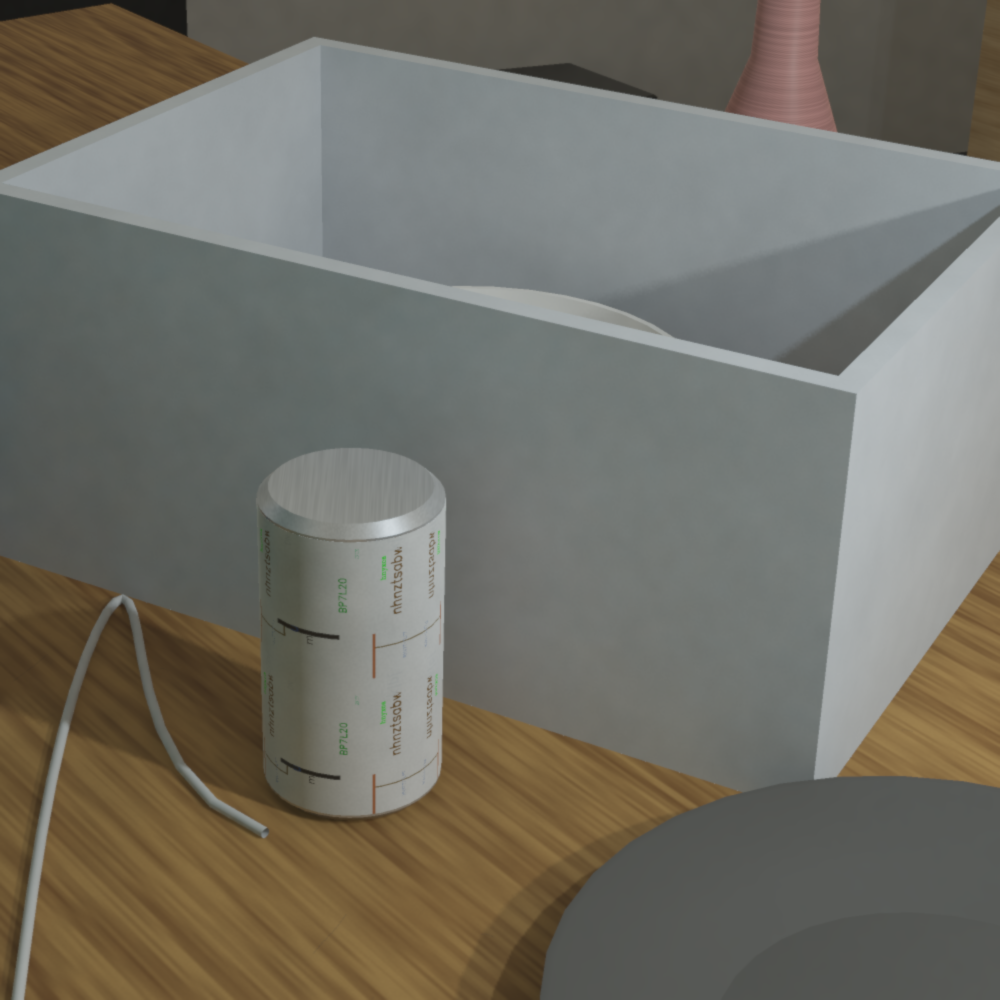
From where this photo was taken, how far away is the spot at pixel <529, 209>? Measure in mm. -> 1062 millimeters.
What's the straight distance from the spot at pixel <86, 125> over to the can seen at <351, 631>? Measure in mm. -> 830 millimeters.
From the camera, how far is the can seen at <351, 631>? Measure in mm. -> 760 millimeters.
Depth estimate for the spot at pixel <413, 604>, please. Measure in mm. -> 765 millimeters.
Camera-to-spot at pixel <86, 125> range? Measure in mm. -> 1499 millimeters.
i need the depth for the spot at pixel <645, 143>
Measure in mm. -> 1018 millimeters.
